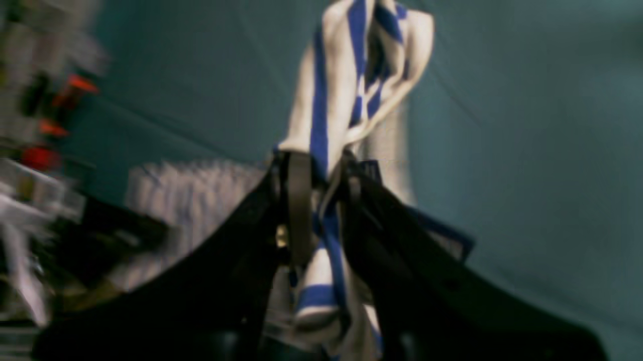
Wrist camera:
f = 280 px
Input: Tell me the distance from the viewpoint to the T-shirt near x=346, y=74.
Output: The T-shirt near x=346, y=74 appears at a camera distance of 10.4 cm.
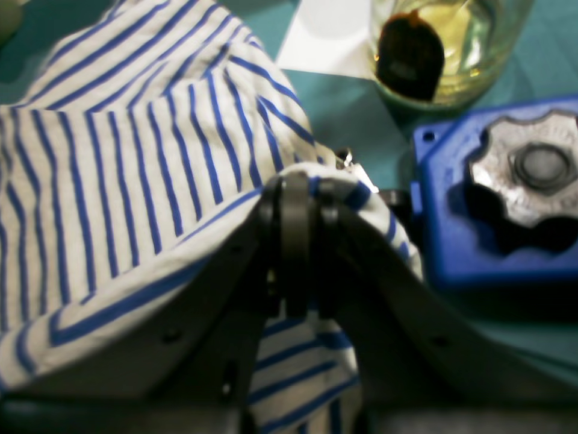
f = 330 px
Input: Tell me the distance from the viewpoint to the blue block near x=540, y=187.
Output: The blue block near x=540, y=187 appears at a camera distance of 14.4 cm.
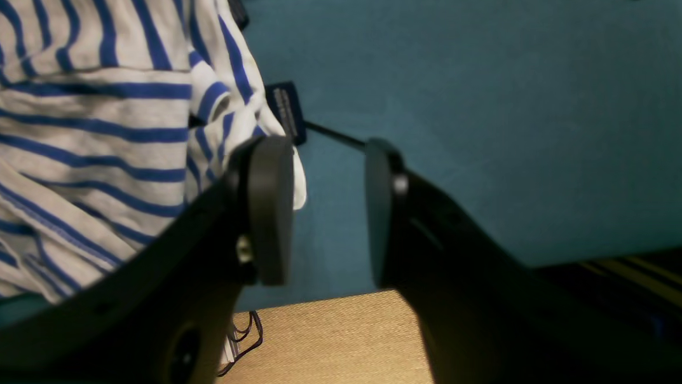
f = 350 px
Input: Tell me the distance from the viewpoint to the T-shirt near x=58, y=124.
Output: The T-shirt near x=58, y=124 appears at a camera distance of 15.4 cm.
